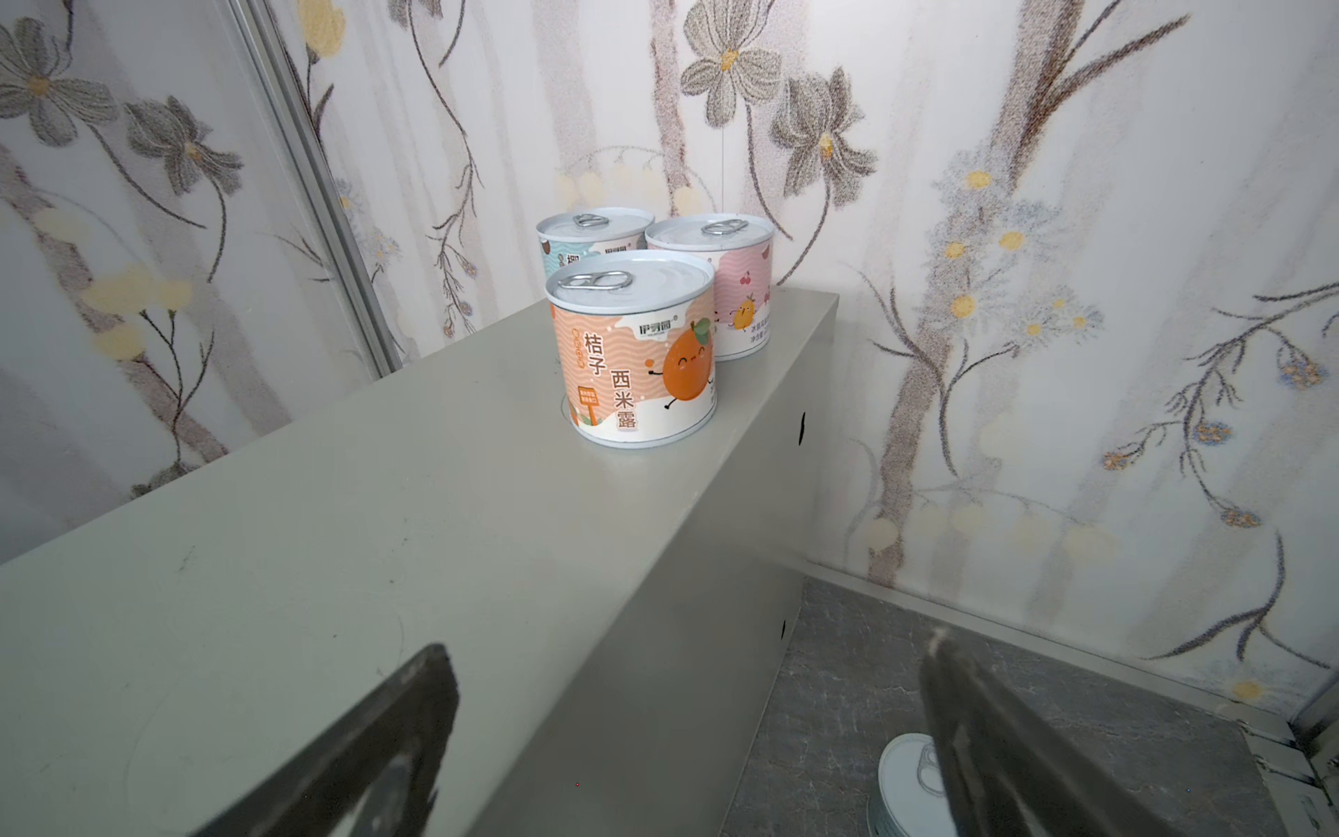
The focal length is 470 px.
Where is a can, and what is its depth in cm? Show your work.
Position in the image: (630, 303)
Opposite edges: (559, 357), (713, 341)
Size in pixels = sqrt((713 - 559)**2 + (357 - 341)**2) = 155 px
Real size ~ 6.7 cm
Distance from the camera = focal length * real size / size in pixels = 470 * 6.7 / 155 = 20.3 cm
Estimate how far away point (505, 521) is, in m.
0.18
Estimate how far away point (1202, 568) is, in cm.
43.6
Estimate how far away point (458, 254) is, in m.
0.66
